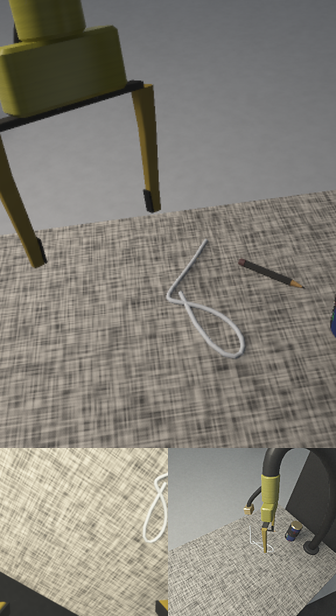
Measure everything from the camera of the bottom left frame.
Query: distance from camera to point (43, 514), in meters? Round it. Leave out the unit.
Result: 0.36
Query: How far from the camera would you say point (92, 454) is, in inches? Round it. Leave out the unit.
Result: 12
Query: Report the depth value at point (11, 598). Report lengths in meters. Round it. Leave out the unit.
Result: 0.51
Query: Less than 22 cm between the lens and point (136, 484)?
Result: no
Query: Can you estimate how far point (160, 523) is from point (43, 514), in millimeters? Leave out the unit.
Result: 262
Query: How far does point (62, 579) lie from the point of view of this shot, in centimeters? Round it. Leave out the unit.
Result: 42
